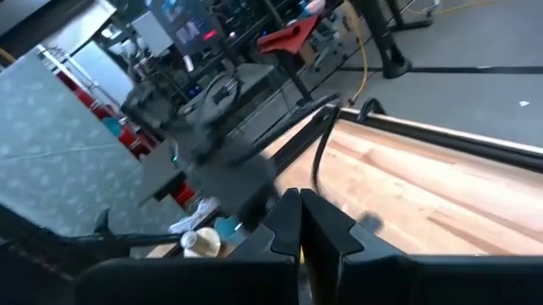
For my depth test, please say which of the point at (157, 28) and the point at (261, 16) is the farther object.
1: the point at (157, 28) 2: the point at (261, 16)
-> 2
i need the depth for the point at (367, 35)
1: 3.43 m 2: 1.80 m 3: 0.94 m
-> 1
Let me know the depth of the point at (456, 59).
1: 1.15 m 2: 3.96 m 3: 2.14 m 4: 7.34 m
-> 3
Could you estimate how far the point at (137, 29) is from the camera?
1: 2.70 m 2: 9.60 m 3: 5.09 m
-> 1
